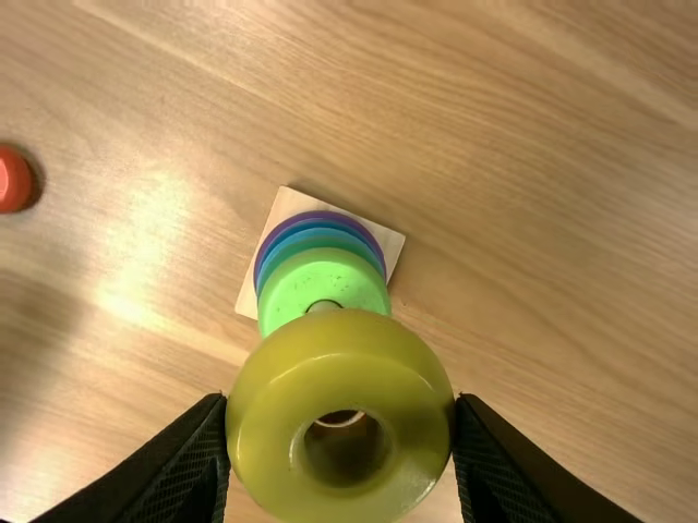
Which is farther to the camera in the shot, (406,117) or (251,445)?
(406,117)

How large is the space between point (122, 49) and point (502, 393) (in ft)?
1.111

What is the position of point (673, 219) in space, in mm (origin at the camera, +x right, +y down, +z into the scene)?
(232, -31, 293)

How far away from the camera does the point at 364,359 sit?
3.05 inches

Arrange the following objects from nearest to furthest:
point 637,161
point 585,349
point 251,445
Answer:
1. point 251,445
2. point 637,161
3. point 585,349

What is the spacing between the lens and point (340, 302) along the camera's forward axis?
16.6cm

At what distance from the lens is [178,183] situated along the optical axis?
0.877ft

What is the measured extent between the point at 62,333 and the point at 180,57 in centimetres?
19.5

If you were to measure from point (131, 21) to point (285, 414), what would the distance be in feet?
0.883

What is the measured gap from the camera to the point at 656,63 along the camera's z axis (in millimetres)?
274

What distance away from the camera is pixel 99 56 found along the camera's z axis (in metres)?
0.252

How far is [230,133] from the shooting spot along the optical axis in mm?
264

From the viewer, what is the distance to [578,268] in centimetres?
29.4

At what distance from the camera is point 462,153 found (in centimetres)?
27.5

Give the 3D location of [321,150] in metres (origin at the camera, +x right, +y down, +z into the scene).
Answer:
(-0.013, -0.072, 0.270)

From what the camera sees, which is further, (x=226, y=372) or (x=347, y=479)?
(x=226, y=372)

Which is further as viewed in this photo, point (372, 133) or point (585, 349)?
point (585, 349)

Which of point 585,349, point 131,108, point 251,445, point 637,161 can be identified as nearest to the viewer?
point 251,445

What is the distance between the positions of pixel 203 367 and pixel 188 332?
0.026m

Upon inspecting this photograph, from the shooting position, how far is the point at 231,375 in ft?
0.952

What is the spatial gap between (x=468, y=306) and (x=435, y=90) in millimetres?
145

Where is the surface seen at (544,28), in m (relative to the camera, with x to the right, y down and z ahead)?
(0.128, -0.149, 0.265)

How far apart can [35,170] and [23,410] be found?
0.162 m
